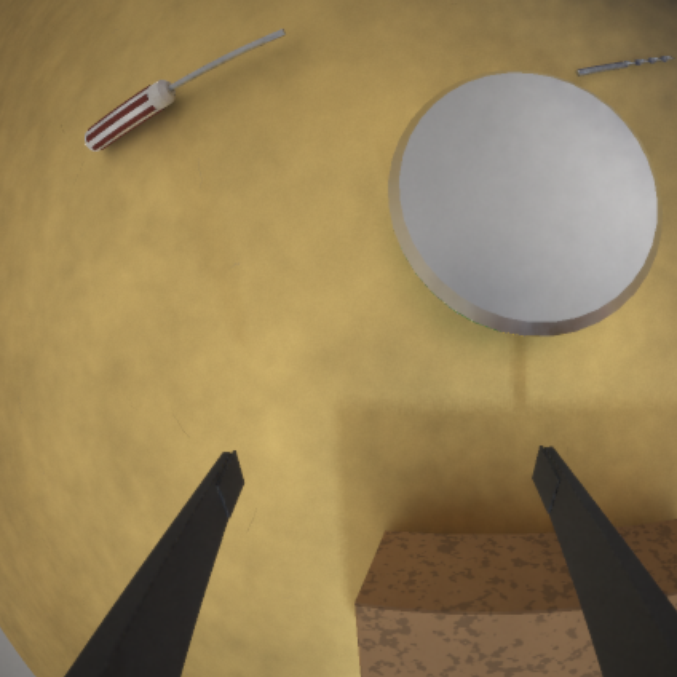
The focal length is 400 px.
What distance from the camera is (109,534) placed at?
0.670ft

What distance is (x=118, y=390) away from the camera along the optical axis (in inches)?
7.45

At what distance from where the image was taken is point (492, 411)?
0.438 ft

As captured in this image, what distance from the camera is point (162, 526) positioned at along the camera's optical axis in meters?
0.187

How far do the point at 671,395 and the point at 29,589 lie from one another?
54.3cm

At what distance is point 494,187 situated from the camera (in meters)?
0.097

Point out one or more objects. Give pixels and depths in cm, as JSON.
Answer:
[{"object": "box", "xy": [503, 634], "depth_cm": 8.8}, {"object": "can", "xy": [526, 203], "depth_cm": 9.5}, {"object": "screwdriver", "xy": [155, 101], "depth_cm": 16.3}]

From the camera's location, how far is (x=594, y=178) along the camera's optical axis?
0.289 feet

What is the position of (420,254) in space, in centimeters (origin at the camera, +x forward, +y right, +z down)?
(10.5, 2.2, -2.3)

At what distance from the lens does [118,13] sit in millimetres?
194

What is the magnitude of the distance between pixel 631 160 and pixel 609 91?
6.0cm

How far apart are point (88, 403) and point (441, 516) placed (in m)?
0.198

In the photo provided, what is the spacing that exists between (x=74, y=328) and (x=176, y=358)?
87 mm

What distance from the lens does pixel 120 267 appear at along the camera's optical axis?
0.608 ft

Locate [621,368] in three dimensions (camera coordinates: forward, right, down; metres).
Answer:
(0.117, 0.102, 0.011)
